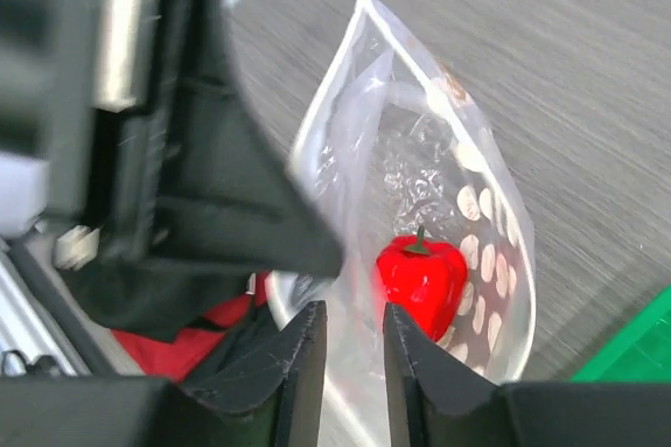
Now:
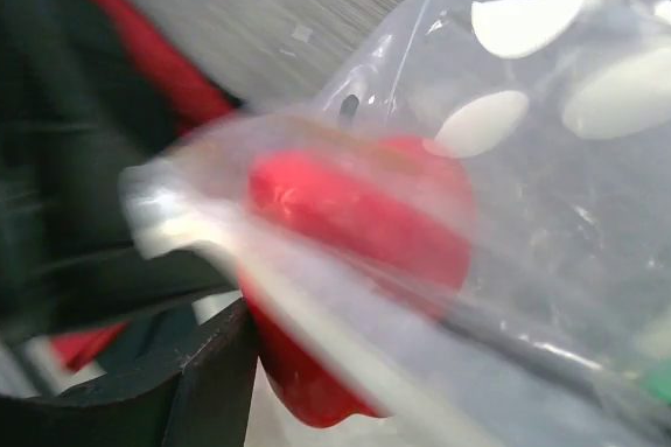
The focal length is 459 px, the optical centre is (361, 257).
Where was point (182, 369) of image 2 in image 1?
on the gripper
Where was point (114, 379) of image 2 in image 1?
on the gripper
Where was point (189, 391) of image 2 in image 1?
on the gripper
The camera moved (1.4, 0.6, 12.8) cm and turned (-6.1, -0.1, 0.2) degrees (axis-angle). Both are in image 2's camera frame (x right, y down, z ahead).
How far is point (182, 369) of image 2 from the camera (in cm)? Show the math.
Match in image 1: it moves with the camera, so can't triangulate
Estimated depth ≈ 8.6 cm
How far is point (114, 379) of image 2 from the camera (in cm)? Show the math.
Match in image 1: it moves with the camera, so can't triangulate
Estimated depth ≈ 8.1 cm
